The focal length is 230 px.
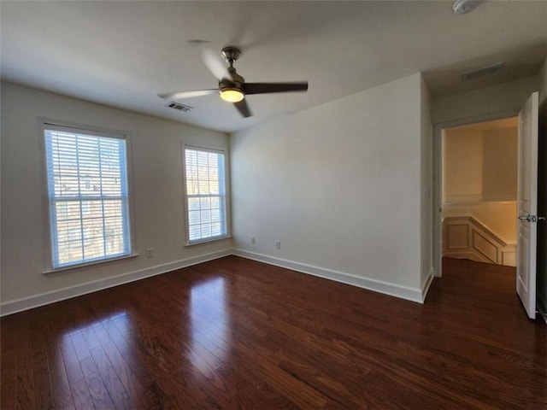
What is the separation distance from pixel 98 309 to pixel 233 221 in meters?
2.61

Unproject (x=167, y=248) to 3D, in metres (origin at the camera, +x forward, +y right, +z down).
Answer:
(3.83, -1.76, 0.72)

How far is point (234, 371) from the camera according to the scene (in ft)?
5.34

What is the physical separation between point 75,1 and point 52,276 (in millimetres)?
2882

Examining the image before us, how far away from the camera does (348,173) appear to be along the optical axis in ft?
10.1

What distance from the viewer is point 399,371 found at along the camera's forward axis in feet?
5.21

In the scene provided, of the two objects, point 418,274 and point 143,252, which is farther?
point 143,252

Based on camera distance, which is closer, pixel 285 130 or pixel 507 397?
pixel 507 397

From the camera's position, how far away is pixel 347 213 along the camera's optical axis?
3.11m

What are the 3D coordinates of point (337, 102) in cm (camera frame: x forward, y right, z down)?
(311, 86, -139)

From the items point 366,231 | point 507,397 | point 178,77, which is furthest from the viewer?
point 366,231

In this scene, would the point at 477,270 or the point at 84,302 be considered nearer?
the point at 84,302

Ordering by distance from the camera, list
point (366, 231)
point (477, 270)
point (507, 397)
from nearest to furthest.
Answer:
point (507, 397) → point (366, 231) → point (477, 270)

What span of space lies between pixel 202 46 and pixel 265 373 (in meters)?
2.59

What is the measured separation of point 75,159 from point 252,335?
9.99ft

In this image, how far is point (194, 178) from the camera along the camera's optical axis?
4227 mm

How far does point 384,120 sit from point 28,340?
4.16 meters

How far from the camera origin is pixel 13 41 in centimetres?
183

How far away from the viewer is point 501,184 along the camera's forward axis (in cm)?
479

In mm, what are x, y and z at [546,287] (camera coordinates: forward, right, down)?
(2186, 2594, 784)

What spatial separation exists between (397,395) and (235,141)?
4285mm

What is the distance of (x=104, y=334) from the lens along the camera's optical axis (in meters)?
2.10

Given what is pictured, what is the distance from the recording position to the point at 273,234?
4.06 meters
